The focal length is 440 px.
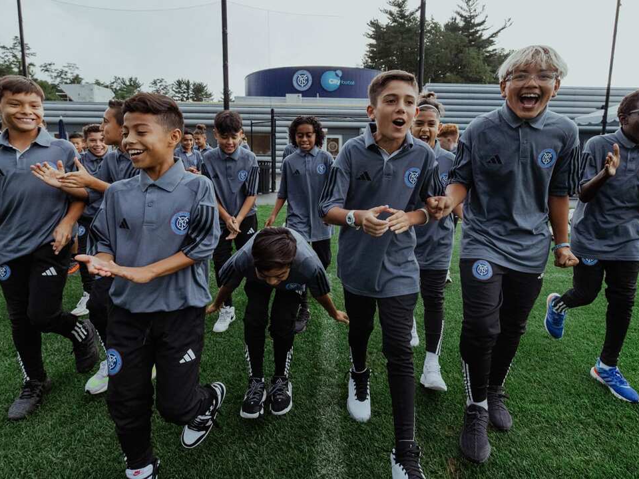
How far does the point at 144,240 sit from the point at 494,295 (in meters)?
1.86

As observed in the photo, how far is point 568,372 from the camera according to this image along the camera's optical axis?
134 inches

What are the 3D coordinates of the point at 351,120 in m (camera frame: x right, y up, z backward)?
(1.58, 5.81, -21.71)

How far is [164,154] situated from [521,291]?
2.10 meters

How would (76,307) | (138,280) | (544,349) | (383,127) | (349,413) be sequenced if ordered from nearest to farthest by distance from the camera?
(138,280)
(383,127)
(349,413)
(544,349)
(76,307)

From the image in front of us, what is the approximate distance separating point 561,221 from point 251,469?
2230 millimetres

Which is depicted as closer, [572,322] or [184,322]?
[184,322]

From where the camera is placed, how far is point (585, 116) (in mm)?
17047

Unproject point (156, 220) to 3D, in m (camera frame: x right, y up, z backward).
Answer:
(-0.78, 0.09, -2.13)

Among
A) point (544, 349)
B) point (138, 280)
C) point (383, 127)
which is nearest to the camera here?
point (138, 280)

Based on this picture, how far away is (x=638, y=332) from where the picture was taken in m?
4.13

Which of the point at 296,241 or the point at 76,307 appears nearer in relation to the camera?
the point at 296,241

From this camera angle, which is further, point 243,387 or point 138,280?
point 243,387

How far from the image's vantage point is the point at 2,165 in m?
2.71

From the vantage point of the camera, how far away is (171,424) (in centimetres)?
276

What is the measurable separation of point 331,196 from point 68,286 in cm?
461

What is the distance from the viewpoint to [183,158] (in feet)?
21.2

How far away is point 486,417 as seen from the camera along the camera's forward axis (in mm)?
2508

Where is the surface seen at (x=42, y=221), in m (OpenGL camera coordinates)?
(-1.75, 0.12, -2.79)

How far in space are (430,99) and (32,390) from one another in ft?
12.0

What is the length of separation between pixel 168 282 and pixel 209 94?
242ft

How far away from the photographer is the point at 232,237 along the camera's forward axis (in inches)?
175

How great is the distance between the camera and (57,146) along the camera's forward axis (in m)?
2.89
